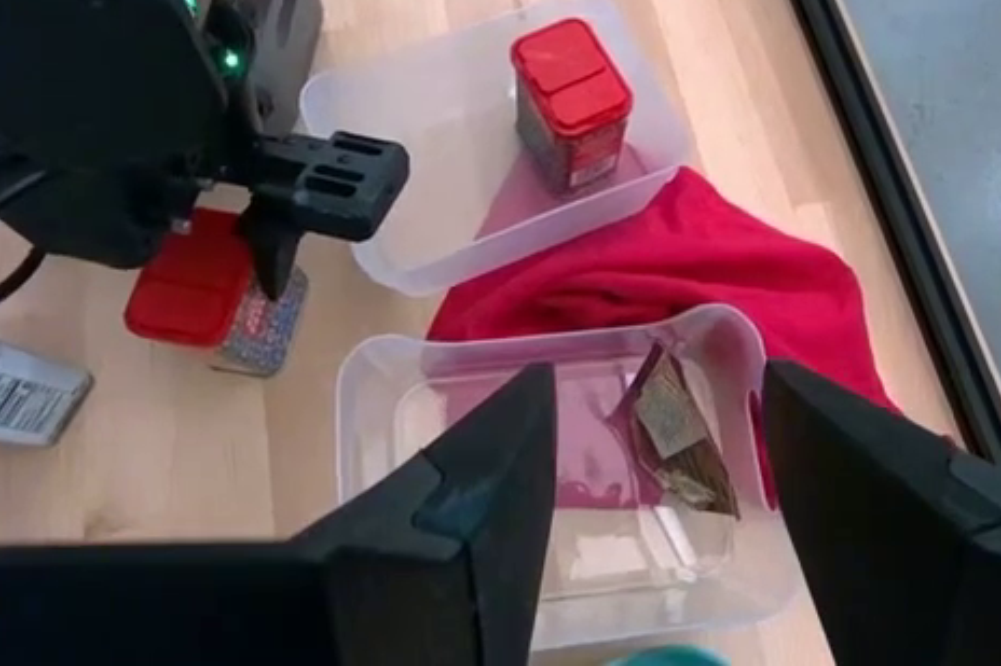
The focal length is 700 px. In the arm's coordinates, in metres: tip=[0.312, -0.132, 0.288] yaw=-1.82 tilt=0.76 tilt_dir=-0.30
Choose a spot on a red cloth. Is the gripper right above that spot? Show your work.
Red cloth: pixel (659, 268)
Spot straight below the gripper: (582, 523)
Offset right in the picture ≈ 0.037 m
Offset up in the picture ≈ 0.125 m
Picture right, in the arm's axes = (cos(yaw), sin(yaw)) = (cos(-1.82), sin(-1.82)) = (-0.247, -0.969)
Picture up, in the arm's axes = (-sin(yaw), cos(yaw)) = (0.969, -0.247)
Move = offset right · picture right + offset up · picture up = 0.037 · (-0.247, -0.969) + 0.125 · (0.969, -0.247) = (0.112, -0.067) m
Target = tip + move = (0.312, -0.132) + (0.112, -0.067) = (0.424, -0.199) m
Distance to move = √(0.112² + (-0.067)²) = 0.131 m
Lined up (within 0.02 m)? 0.131 ≥ 0.02, so no
